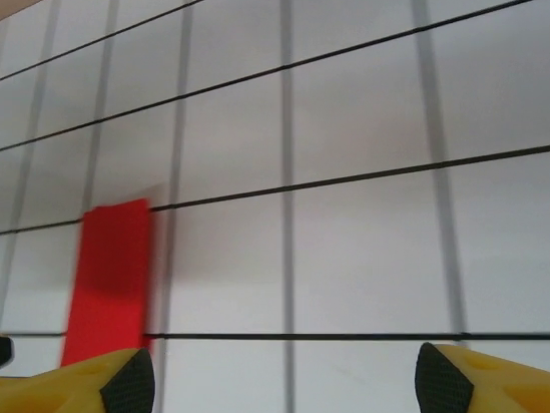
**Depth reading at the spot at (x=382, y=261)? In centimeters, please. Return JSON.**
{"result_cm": 23.8}

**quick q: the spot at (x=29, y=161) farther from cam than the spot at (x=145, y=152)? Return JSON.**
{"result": true}

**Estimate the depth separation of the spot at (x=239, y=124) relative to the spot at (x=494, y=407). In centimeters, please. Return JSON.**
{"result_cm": 25.2}

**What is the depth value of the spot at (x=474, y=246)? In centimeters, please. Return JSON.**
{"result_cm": 21.9}

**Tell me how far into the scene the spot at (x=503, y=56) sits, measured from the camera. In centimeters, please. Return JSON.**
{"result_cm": 24.3}

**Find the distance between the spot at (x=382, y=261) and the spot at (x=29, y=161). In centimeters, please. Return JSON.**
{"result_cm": 37.9}

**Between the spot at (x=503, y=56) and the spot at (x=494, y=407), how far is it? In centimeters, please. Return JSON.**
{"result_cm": 24.3}

